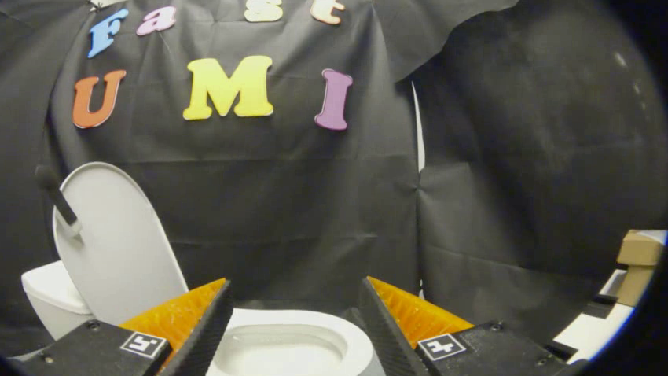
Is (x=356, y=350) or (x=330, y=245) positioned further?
(x=330, y=245)

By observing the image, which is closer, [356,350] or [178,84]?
[356,350]

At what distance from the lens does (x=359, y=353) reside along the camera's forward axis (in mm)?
419

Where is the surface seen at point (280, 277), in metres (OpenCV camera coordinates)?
(-0.233, 0.472, 1.080)

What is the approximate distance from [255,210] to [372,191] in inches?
20.26

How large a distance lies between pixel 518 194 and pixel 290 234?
2.946 feet

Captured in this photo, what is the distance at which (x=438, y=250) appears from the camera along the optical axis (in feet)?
3.131

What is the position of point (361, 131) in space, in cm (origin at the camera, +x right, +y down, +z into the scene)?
(13.0, -28.9, 111.6)

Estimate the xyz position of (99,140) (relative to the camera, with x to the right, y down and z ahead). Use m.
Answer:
(-1.103, -0.258, 0.788)

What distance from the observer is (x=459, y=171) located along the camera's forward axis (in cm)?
86.4

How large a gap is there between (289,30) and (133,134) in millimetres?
943

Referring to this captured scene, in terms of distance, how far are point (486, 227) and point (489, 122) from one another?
0.383m

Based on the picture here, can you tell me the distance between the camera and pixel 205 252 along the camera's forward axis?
3.225 ft

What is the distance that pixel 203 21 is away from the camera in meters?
0.874

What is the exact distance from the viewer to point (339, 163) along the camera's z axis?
1102mm

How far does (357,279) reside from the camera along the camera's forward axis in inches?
44.03

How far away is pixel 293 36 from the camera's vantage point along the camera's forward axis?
99.2cm

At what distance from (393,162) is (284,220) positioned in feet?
1.836

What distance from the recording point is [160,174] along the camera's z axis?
0.910 metres

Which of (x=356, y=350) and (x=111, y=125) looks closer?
(x=356, y=350)

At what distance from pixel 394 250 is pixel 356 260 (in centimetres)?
18.1
